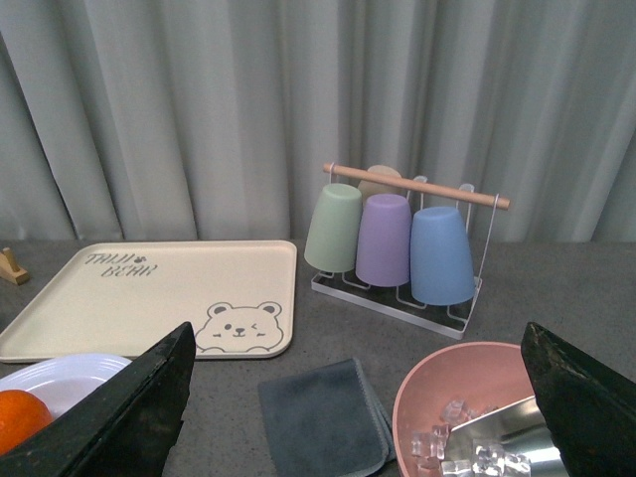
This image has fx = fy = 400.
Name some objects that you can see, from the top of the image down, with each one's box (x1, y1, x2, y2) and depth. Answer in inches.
- cup drying rack: [311, 163, 510, 340]; 21.2 in
- green cup: [304, 183, 363, 272]; 21.3 in
- purple cup: [356, 194, 411, 287]; 20.0 in
- blue cup: [410, 207, 475, 306]; 18.7 in
- cream bear tray: [0, 240, 297, 363]; 23.6 in
- wooden object: [0, 247, 30, 285]; 24.6 in
- pink bowl: [393, 342, 534, 477]; 15.2 in
- white plate: [0, 354, 130, 418]; 17.0 in
- dark gray cloth: [258, 358, 395, 477]; 16.1 in
- orange fruit: [0, 390, 53, 455]; 13.9 in
- clear plastic cube: [440, 399, 473, 427]; 14.7 in
- clear plastic cube: [432, 424, 450, 460]; 14.2 in

